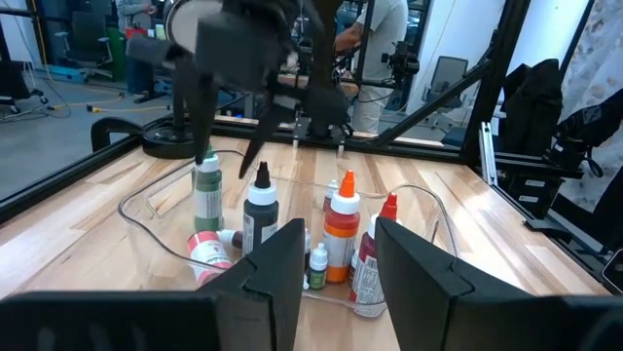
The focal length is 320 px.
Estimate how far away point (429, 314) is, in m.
0.068
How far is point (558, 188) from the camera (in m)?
0.822
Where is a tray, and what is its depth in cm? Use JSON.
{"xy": [157, 209], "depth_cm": 43.3}
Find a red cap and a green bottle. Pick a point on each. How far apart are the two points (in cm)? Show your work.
Red cap: pixel (390, 206), depth ≈ 26.9 cm
Green bottle: pixel (208, 175), depth ≈ 36.3 cm
Offset across the image ≈ 18.9 cm
Depth offset = 36.3 − 26.9 = 9.4 cm
Straight-line distance = √(offset across the image² + depth offset²) = √(18.9² + 9.4²) = 21.1 cm
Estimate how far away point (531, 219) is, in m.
0.530
